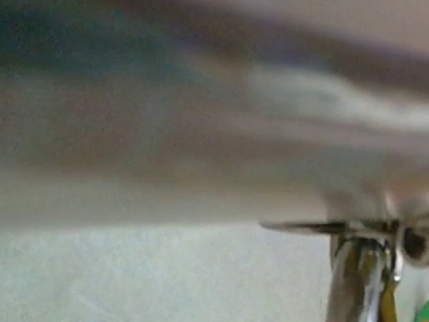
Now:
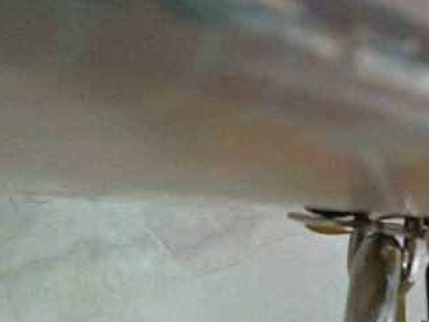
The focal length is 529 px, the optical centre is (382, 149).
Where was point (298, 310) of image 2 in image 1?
[314, 259]
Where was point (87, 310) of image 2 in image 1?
[69, 271]
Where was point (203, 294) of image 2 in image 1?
[204, 248]
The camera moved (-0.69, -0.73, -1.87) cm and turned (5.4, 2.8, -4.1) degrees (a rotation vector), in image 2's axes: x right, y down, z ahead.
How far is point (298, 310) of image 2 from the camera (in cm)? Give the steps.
Match in image 1: (314, 259)
Lens distortion: small
Without the rotation = (314, 259) rotated by (-5.4, -2.8, 4.1) degrees = (276, 307)
Shift in x = 276 - 298 = -22 px
Pixels from centre = 276 - 382 = -106 px
Depth = (focal length × move right - pixels from centre × move ahead) / shift = (529 × (-0.69) - (-106) × (-1.87)) / (-22) = (-365.01 - 198.22) / (-22) = -563.23 / (-22) = 25.6 cm
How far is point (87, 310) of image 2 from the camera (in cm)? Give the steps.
Match in image 1: (69, 271)
Lens distortion: small
Without the rotation = (69, 271) rotated by (-5.4, -2.8, 4.1) degrees = (14, 304)
Shift in x = 14 - 87 = -73 px
Pixels from centre = 14 - 382 = -368 px
Depth = (focal length × move right - pixels from centre × move ahead) / shift = (529 × (-0.69) - (-368) × (-1.87)) / (-73) = (-365.01 - 688.16) / (-73) = -1053.17 / (-73) = 14.4 cm
